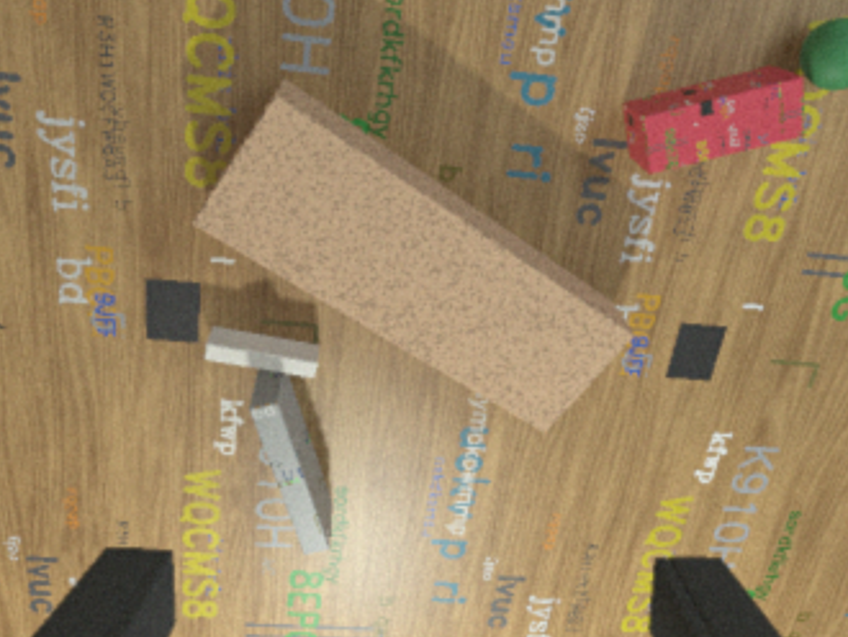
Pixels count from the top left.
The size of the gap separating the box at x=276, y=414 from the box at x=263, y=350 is 0.7 cm.
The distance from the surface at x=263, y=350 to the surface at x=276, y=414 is 4.1 cm.
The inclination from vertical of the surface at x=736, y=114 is 90 deg.
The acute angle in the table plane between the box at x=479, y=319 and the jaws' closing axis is 35 deg.
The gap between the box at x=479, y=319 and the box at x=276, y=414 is 7.3 cm.
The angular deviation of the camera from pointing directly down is 28 deg.
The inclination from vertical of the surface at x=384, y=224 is 90 deg.
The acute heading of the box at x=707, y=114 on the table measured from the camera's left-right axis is 13 deg.
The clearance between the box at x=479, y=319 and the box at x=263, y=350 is 4.8 cm.
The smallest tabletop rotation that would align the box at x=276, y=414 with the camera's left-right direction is 78 deg.
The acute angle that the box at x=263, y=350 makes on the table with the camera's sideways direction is 14 deg.
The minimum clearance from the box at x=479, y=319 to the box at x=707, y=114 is 8.0 cm.
